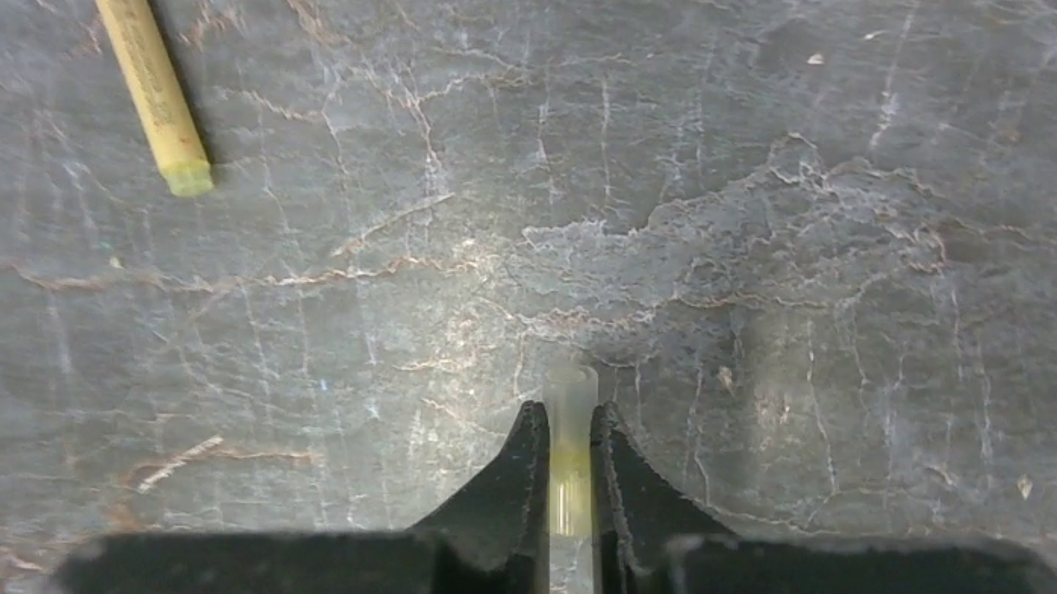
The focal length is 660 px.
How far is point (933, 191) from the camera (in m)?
0.144
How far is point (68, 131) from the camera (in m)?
0.177
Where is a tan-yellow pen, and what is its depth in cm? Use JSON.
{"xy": [141, 21], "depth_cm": 16.2}
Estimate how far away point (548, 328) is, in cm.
16.3
